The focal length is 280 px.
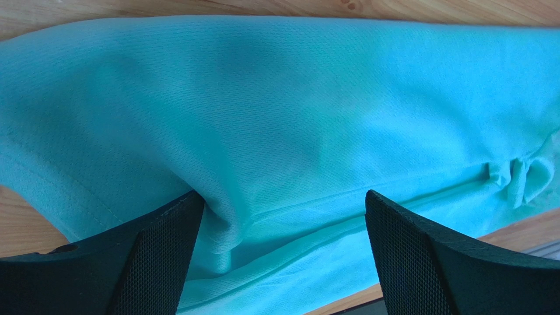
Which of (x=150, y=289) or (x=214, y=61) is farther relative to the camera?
(x=214, y=61)

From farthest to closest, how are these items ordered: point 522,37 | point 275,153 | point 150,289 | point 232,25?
point 522,37
point 275,153
point 232,25
point 150,289

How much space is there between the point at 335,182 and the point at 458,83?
108 millimetres

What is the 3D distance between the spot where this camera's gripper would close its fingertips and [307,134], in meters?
0.036

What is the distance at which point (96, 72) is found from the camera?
0.103m

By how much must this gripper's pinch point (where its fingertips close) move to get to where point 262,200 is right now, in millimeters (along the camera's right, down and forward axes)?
(-11, 4, 11)

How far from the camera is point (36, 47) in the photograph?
0.305ft

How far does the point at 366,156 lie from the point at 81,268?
156 mm

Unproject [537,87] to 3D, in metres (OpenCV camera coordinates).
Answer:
(0.206, -0.059, 0.228)

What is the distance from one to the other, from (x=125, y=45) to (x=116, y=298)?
84 millimetres

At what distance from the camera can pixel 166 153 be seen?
12.4cm

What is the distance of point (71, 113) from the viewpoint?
0.106 meters

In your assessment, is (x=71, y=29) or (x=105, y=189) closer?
(x=71, y=29)

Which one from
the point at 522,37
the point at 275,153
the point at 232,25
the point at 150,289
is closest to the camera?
the point at 150,289

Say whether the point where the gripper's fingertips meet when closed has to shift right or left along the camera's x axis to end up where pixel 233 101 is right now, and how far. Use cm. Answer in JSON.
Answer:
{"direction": "left", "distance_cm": 2.2}

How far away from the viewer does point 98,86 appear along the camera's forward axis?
0.105m

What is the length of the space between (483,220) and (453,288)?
268mm

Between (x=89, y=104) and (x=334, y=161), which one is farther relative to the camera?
(x=334, y=161)

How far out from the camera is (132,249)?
3.18 inches

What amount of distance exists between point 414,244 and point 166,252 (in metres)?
0.087

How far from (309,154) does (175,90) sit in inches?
3.09

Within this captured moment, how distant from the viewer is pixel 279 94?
0.138 meters

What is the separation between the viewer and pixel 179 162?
0.418 ft

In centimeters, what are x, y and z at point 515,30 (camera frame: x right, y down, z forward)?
(15.9, -8.9, 19.3)

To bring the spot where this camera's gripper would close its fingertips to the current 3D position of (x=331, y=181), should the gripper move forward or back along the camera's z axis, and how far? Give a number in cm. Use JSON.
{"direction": "forward", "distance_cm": 2.8}

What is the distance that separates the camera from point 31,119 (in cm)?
10.1

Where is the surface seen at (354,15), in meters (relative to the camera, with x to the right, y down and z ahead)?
(0.035, -0.072, 0.141)
